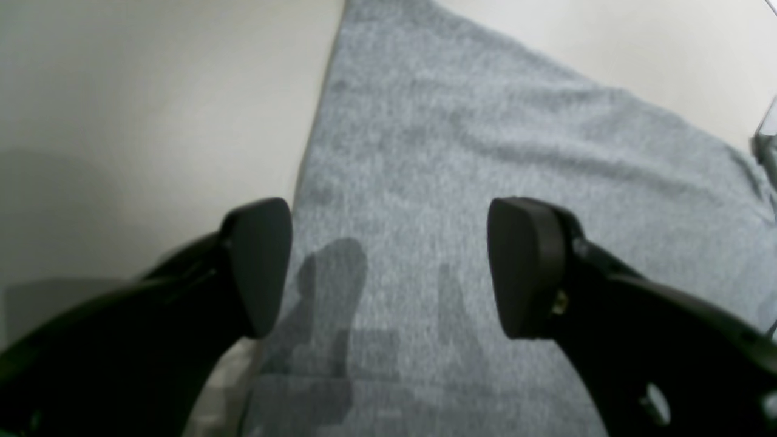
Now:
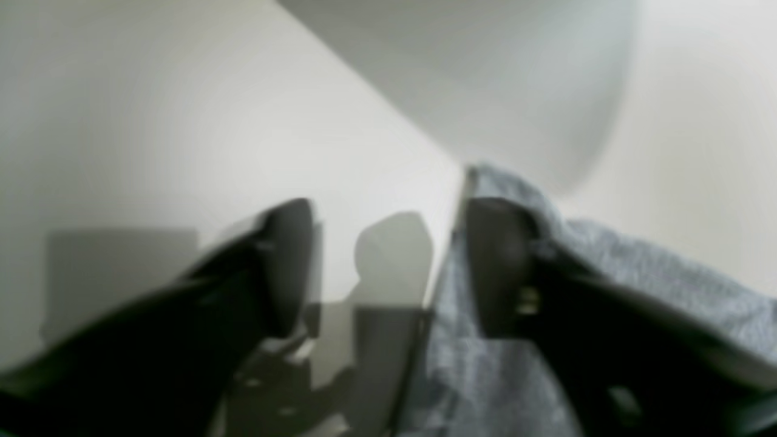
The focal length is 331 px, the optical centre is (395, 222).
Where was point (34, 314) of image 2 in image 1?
[48, 17]
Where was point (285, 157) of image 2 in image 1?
out of view
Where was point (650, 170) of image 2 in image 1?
out of view
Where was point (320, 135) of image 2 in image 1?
out of view
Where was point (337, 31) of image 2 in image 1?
out of view
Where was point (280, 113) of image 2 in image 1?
out of view
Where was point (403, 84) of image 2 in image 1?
out of view
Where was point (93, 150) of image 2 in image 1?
out of view
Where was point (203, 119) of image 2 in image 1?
out of view
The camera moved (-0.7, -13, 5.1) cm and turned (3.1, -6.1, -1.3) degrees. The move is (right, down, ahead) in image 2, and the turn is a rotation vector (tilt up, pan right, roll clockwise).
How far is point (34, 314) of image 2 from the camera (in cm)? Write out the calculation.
In image 1: (48, 17)
Lens distortion: too large to triangulate
Estimated depth ≈ 12.6 cm
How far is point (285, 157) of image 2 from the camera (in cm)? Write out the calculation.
In image 1: out of view, so can't triangulate
Estimated depth ≈ 14.7 cm
